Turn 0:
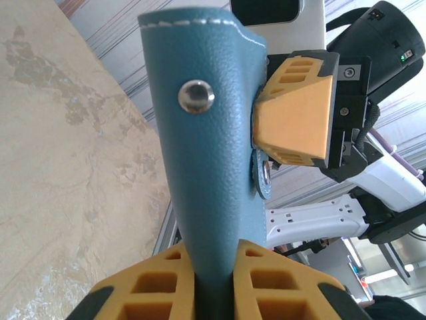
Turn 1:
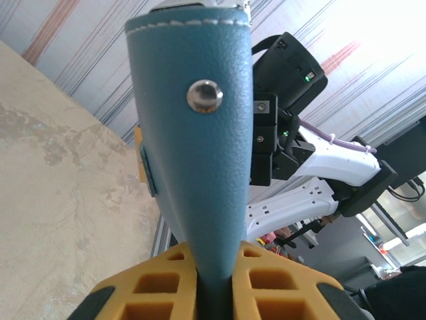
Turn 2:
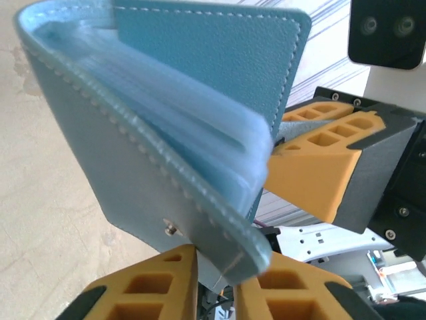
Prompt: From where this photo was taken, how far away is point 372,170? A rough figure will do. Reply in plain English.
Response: The depth is 11 cm.

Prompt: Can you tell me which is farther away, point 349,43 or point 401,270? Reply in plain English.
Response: It would be point 401,270.

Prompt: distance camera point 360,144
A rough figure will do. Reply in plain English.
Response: It's about 11 cm away.

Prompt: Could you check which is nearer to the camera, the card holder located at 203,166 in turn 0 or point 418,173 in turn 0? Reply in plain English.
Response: The card holder located at 203,166 in turn 0.

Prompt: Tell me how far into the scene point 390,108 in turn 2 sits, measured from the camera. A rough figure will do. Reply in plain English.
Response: It's roughly 13 cm from the lens.

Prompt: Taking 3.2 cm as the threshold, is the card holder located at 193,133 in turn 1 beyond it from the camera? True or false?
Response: True

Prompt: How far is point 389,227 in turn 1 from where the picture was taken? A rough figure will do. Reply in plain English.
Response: I'd say 86 cm.

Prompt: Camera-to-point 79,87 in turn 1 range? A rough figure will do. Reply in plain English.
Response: 66 cm or so.

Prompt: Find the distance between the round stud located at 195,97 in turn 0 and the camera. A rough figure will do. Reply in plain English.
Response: The round stud located at 195,97 in turn 0 sits about 5 cm away.

